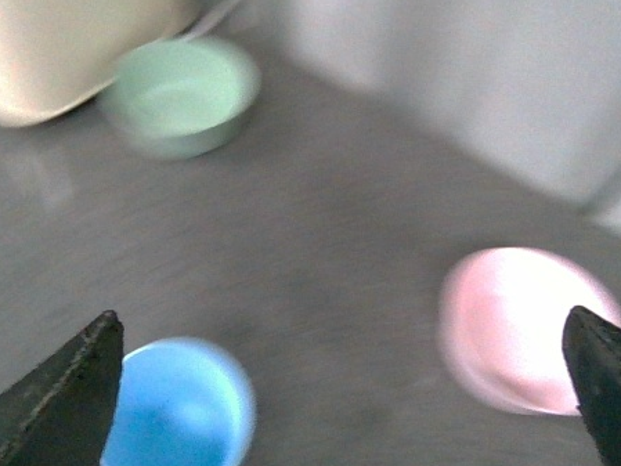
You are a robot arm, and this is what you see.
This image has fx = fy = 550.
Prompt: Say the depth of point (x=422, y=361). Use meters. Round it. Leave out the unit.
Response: 0.41

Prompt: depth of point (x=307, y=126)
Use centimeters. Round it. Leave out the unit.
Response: 55

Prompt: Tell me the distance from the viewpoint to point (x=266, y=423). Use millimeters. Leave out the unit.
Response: 372

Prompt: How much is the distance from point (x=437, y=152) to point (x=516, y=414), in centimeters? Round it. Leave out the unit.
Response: 26

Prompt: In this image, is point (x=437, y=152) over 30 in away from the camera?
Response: no

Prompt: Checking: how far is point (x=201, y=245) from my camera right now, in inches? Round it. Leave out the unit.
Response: 18

